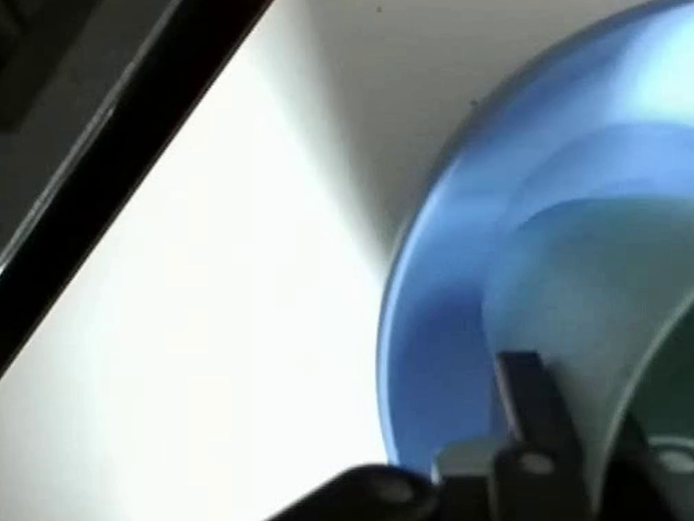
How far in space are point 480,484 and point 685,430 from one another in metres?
0.112

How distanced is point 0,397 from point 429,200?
0.152m

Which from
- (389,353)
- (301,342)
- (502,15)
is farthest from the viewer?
(301,342)

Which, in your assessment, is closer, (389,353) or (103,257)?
(389,353)

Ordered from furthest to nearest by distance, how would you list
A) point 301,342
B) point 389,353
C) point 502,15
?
point 301,342 → point 502,15 → point 389,353

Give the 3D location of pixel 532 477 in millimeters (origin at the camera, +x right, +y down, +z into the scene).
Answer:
(23, 27, 123)

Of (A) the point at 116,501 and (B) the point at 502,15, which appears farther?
(A) the point at 116,501

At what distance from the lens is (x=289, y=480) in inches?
12.25

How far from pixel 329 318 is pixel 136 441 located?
70 millimetres

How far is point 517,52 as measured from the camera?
27.8cm

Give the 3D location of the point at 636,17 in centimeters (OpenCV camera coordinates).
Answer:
(6.1, -5.1, 21.2)

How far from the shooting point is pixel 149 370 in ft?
0.976

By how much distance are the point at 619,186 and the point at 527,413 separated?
161 millimetres

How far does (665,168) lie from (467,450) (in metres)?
0.169

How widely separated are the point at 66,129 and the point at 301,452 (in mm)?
124

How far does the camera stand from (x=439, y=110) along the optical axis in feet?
0.923

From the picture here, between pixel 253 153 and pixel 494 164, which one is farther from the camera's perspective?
pixel 253 153

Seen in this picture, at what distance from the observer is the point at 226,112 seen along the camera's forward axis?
0.908ft

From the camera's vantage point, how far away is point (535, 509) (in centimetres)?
11.5

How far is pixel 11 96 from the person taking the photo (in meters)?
0.239

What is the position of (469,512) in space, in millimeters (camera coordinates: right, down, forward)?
(15, 31, 124)

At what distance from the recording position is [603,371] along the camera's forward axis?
0.469 feet

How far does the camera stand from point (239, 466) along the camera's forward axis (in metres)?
0.308
